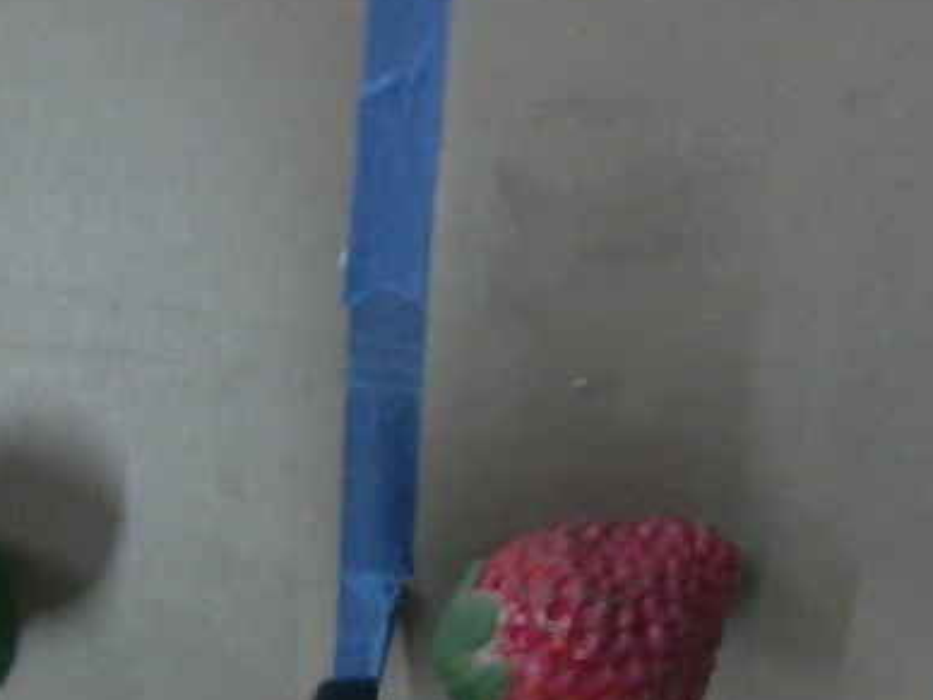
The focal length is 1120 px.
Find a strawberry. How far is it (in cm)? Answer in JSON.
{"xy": [580, 636], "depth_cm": 12.9}
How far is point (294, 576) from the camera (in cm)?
15.4
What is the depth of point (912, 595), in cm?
15.8
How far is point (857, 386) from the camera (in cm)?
14.9
